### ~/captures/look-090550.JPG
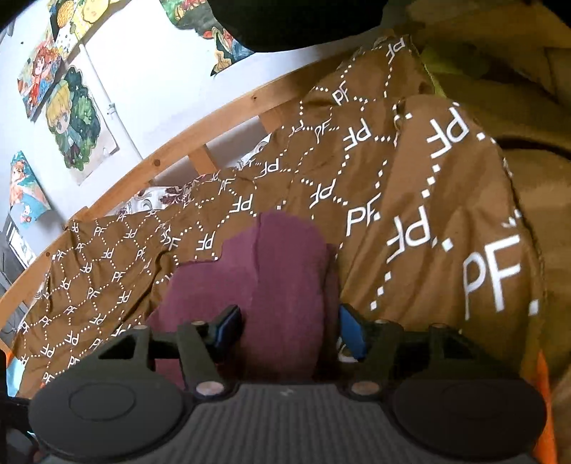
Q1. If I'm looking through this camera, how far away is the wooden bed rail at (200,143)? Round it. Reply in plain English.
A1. Depth: 21 inches.

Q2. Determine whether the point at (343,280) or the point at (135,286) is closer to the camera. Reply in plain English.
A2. The point at (343,280) is in front.

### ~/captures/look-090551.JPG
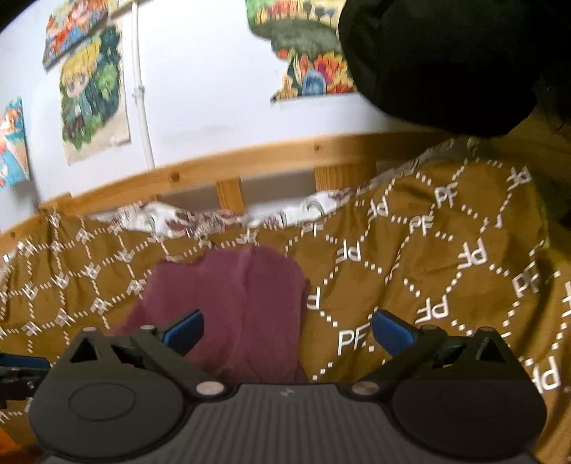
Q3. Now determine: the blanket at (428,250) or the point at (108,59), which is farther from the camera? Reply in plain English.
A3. The point at (108,59) is more distant.

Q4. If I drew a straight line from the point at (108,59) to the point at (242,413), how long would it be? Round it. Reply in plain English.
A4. I get 31 inches.

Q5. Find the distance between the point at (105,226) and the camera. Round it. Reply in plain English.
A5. Maybe 17 inches.

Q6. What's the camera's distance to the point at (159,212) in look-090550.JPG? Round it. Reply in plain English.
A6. 21 inches from the camera.

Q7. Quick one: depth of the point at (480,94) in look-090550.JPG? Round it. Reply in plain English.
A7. Maybe 6 inches.

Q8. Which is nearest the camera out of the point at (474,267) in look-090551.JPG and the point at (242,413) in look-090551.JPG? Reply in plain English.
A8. The point at (242,413) in look-090551.JPG is closest.

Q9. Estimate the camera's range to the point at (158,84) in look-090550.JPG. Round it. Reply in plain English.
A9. 20 inches, roughly.

